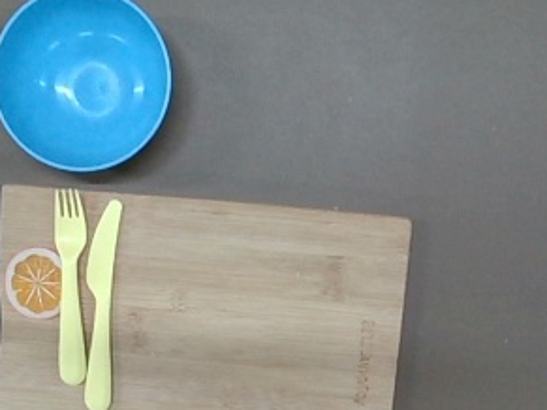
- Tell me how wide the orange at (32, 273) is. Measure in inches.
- 1.7 inches
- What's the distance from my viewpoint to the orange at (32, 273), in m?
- 0.587 meters
